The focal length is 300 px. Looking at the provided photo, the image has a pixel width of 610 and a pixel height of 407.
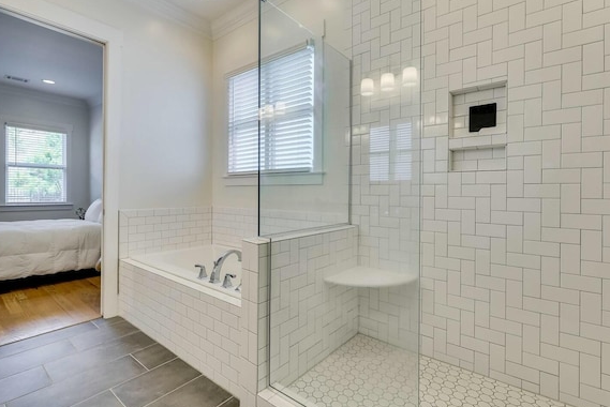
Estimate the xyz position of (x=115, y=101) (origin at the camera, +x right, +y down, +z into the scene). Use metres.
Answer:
(-1.66, -0.90, 2.66)

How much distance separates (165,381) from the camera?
1.77 metres

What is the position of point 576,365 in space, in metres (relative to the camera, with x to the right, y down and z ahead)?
(1.36, 0.81, 1.50)

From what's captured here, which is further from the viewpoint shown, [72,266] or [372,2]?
[72,266]

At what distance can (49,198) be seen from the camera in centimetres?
563

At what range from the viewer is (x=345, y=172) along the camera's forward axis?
2.24 m

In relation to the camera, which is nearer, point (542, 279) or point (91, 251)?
point (542, 279)

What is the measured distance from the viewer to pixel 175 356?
205cm

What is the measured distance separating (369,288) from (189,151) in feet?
7.87

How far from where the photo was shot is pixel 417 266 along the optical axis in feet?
6.39

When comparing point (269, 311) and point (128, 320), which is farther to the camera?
point (128, 320)

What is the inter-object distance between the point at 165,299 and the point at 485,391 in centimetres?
206

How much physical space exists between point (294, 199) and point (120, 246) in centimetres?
174

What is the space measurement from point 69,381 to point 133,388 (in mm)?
395

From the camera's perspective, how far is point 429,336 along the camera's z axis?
1.97m

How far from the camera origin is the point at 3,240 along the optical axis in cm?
329

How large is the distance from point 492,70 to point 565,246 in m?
1.04

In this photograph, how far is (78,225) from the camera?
155 inches

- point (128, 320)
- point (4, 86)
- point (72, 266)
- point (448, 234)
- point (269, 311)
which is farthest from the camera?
point (4, 86)

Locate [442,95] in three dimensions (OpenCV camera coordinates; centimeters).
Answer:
(87, -68, 187)

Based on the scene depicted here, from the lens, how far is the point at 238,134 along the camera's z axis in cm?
324

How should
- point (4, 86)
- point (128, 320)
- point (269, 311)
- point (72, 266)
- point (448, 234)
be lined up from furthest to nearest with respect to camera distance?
point (4, 86) > point (72, 266) > point (128, 320) > point (448, 234) > point (269, 311)

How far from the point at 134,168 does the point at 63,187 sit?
4126mm
